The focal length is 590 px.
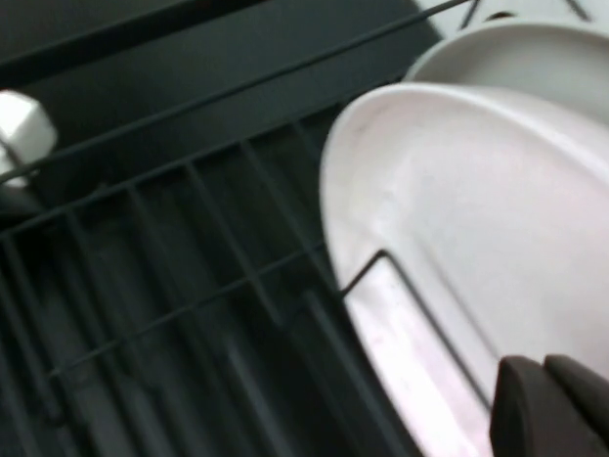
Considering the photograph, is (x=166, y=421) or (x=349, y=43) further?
(x=349, y=43)

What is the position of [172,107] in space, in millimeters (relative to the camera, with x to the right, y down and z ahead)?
(-68, -63, 310)

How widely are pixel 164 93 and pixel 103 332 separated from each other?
12.8 cm

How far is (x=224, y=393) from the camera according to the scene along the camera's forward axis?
25.6 centimetres

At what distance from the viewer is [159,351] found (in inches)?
10.24

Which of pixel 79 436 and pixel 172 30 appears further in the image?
pixel 172 30

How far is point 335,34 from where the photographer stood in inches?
13.30

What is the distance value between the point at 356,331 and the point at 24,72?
0.21m

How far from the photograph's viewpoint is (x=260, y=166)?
0.30 meters

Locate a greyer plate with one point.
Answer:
[539, 63]

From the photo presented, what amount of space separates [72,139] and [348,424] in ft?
0.63

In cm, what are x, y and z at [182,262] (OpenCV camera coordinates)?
(-5.7, 1.6, 27.6)

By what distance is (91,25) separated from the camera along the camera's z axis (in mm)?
325

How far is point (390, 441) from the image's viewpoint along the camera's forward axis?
0.828 feet

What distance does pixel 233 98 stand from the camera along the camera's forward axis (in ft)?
1.03

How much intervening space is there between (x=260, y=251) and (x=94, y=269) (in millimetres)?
77

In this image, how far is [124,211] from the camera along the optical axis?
0.28 meters
